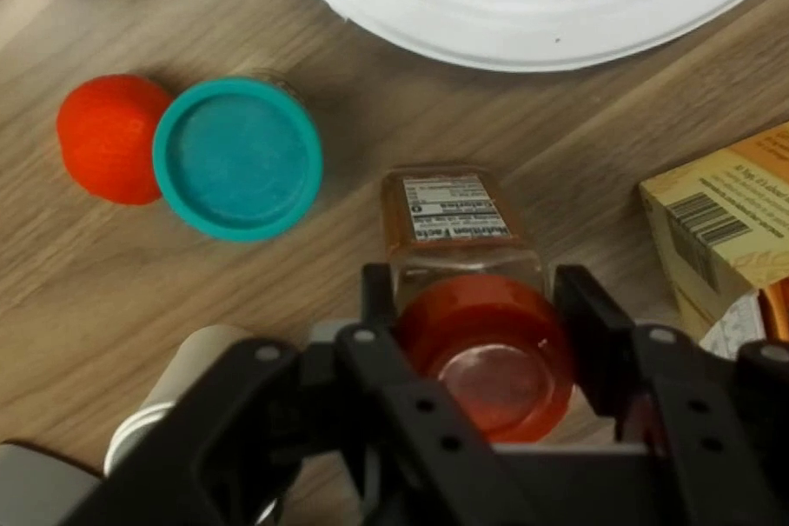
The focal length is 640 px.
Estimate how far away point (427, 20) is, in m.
0.207
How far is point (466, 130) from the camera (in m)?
0.241
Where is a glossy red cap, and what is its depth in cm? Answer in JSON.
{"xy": [479, 331], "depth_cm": 14.1}
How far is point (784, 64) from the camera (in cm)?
23.0
